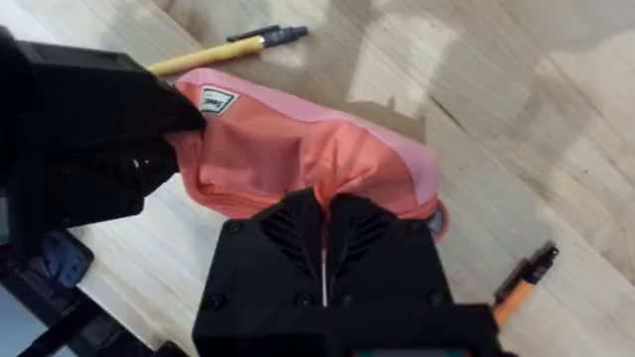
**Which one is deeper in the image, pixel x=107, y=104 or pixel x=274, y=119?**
Out of pixel x=274, y=119 and pixel x=107, y=104, the one further from the camera is pixel x=274, y=119.

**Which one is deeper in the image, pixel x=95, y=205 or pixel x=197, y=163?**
Out of pixel x=197, y=163 and pixel x=95, y=205, the one further from the camera is pixel x=197, y=163.

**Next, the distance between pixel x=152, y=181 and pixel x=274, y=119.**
The distance of pixel x=152, y=181 from pixel x=274, y=119 is about 8.5cm.

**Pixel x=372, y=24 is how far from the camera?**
In camera coordinates, pixel x=372, y=24 has a depth of 24.8cm.

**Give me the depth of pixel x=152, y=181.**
Pixel x=152, y=181 lies at roughly 22.4cm from the camera.

